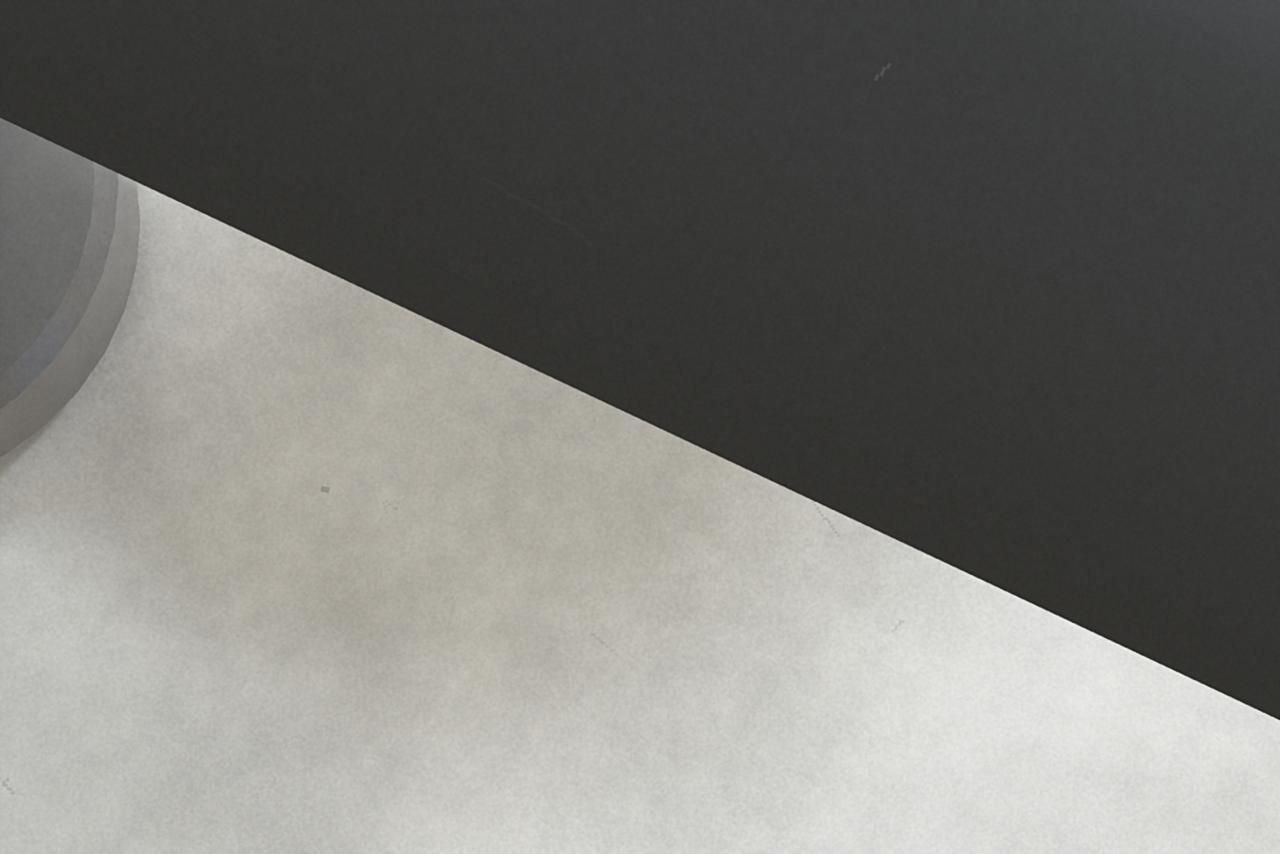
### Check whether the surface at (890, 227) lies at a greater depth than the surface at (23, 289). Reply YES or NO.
NO

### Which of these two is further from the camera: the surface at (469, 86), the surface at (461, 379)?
surface at (461, 379)

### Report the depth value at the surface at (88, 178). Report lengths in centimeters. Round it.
58

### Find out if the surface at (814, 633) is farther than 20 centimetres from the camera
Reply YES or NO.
YES

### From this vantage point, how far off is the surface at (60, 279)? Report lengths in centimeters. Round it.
58

